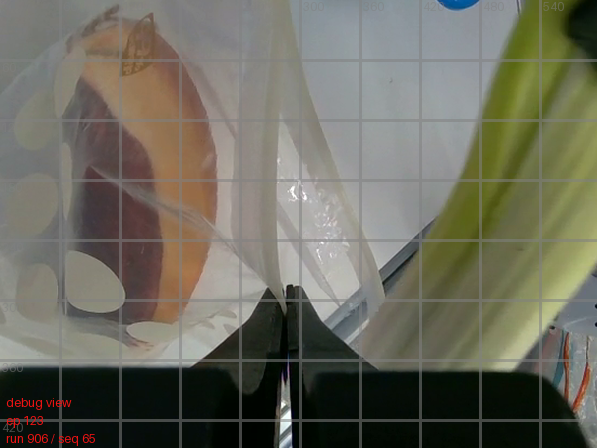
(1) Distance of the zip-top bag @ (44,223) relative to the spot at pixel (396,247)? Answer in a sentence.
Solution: The segment joining the spot at pixel (396,247) and the zip-top bag @ (44,223) has a length of 0.374 m.
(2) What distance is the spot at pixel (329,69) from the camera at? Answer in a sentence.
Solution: The z-distance from the camera to the spot at pixel (329,69) is 0.408 m.
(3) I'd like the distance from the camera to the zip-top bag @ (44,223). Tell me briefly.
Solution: The scene depth at the zip-top bag @ (44,223) is 0.275 m.
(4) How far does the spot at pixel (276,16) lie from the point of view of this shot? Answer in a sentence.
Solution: From the viewpoint of this photo, the spot at pixel (276,16) is 0.362 m away.
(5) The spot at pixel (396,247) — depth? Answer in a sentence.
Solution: In this image, the depth of the spot at pixel (396,247) is roughly 0.514 m.
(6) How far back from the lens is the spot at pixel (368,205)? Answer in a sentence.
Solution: Measured from the camera, the spot at pixel (368,205) is 0.473 m away.
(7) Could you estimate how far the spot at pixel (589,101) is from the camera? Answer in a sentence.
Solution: The spot at pixel (589,101) appears at a camera distance of 0.089 m.
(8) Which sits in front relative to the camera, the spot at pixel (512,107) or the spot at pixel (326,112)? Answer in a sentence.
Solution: Comparing how far the spot at pixel (512,107) and the spot at pixel (326,112) are from the camera, the nearer is the spot at pixel (512,107).
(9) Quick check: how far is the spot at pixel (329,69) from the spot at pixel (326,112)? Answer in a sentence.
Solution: The spot at pixel (326,112) lies at a distance from the spot at pixel (329,69) of about 0.039 m.
